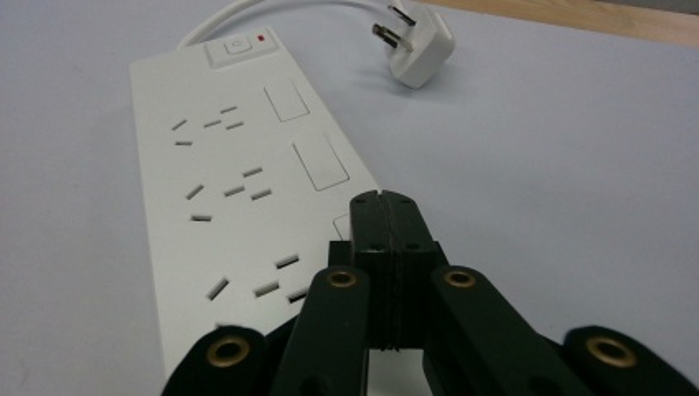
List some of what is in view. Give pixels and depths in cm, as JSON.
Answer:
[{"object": "plug", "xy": [421, 45], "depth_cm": 18.8}, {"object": "power strip", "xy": [231, 165], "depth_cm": 14.5}]

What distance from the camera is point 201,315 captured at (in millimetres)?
108

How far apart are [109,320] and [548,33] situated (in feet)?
0.95

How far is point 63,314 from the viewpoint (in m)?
0.14

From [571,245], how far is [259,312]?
121 mm

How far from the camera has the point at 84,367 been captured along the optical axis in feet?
0.40

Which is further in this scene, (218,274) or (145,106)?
(145,106)

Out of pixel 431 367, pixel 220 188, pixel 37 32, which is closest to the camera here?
pixel 431 367

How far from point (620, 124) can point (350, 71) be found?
0.15 m

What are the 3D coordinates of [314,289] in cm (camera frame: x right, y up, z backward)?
(-0.7, -1.8, -6.9)

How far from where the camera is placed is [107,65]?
0.799ft

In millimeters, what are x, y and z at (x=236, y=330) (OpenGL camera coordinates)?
(-19, -23, -61)

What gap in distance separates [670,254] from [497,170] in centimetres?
7.1

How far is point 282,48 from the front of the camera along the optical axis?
198mm

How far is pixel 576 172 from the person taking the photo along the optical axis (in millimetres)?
163

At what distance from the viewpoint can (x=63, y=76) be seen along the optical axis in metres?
0.24

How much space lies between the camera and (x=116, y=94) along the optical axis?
8.72 inches

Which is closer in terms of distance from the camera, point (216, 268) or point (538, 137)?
point (216, 268)
